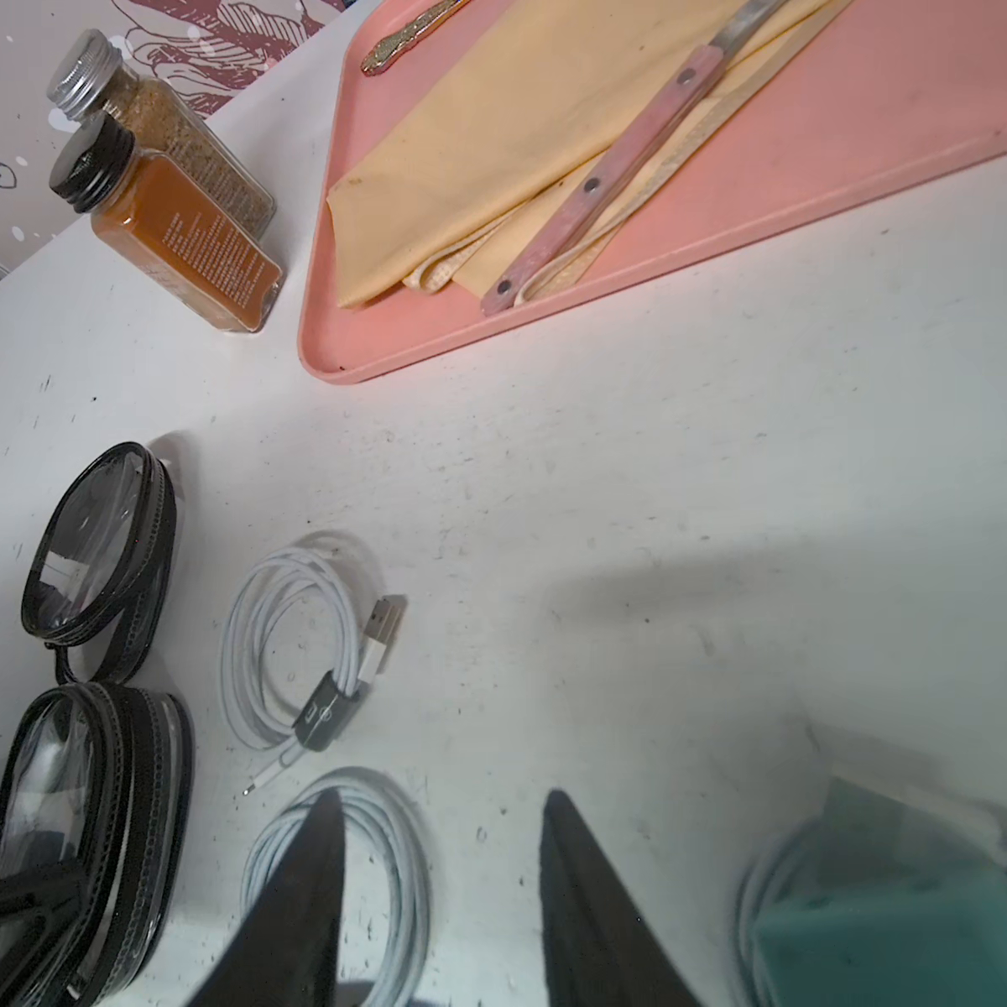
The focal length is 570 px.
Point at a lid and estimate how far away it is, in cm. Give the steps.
Location: (101, 148)
Edge pixels: (65, 199), (119, 124)
Span in the image = sqrt((119 - 65)^2 + (199 - 124)^2) = 92 px
Physical span ≈ 3.9 cm
Depth = focal length * physical span / span in the image = 570 * 3.9 / 92 = 24.2 cm
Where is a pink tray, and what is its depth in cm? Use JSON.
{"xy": [928, 86], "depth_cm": 16.9}
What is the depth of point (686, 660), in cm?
15.2
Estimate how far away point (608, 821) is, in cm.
14.8
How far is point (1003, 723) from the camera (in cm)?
11.7
